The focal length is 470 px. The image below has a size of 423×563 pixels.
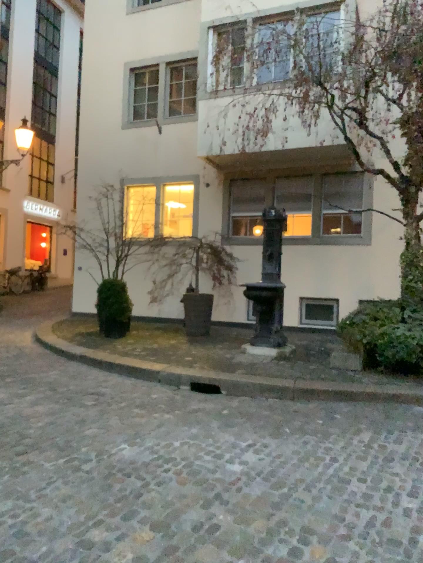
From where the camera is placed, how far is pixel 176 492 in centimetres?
274

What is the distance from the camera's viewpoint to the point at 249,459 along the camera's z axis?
3248mm

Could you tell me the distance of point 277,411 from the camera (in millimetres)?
4492

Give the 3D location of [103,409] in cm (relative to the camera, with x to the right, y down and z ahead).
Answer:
(-97, 121, 425)

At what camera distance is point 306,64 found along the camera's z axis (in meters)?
4.59

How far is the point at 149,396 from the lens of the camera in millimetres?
4832

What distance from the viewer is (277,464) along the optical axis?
318 centimetres

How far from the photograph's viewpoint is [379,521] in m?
2.49

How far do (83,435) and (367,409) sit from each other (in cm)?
272

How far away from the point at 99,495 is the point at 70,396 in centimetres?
210

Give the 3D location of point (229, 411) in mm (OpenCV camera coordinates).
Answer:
(174, 1278, 4426)

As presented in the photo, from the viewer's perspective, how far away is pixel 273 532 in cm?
236

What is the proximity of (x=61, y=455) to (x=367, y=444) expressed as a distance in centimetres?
225

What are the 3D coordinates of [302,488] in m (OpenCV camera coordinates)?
(0.55, 1.28, 2.84)

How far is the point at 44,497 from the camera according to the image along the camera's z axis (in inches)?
104
